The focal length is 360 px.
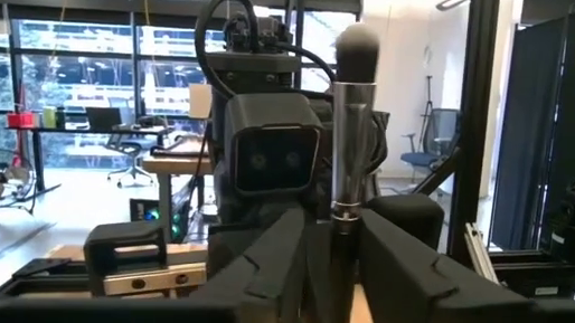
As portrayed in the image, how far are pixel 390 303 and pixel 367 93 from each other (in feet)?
0.162

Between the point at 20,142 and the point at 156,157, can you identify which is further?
the point at 20,142

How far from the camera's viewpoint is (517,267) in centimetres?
63.5

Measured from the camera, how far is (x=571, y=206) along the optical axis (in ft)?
2.153

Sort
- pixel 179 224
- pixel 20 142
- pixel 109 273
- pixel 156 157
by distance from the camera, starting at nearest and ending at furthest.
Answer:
pixel 109 273 < pixel 156 157 < pixel 179 224 < pixel 20 142

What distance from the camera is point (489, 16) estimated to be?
56.0 cm

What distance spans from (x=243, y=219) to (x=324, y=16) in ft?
14.207

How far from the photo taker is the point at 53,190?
3.885m

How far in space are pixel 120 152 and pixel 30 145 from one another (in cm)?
90.1

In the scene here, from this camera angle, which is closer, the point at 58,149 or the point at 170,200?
the point at 170,200

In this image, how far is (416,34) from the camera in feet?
12.815

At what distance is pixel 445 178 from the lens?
1.970ft

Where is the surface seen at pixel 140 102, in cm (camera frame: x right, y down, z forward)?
(-157.6, -63.7, 393.7)

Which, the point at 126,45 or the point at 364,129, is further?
the point at 126,45

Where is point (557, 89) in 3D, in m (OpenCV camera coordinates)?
(1.710, -0.454, 2.220)

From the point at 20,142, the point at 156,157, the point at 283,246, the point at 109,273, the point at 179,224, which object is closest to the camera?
the point at 283,246

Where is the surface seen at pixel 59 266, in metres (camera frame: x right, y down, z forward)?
(-0.382, 0.177, 0.614)

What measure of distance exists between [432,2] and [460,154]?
153.70 inches

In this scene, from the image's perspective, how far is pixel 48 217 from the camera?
10.842ft

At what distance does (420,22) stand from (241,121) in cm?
425.2

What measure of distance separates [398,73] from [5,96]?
4.132 meters

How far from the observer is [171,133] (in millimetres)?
3710

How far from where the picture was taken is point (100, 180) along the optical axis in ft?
13.244
